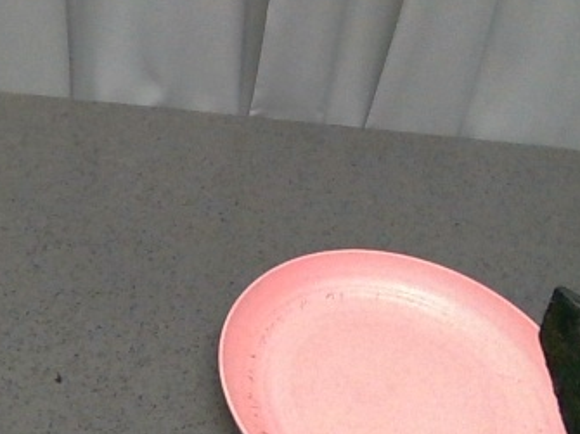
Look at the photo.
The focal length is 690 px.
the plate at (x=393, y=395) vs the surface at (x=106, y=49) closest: the plate at (x=393, y=395)
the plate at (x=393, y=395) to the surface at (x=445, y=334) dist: 7.5 cm
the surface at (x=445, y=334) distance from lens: 51.2 cm
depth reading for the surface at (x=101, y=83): 73.6 cm
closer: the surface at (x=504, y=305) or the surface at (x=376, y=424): the surface at (x=376, y=424)
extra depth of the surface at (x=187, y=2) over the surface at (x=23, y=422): 27.8 cm
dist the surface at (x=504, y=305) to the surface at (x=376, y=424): 13.7 cm
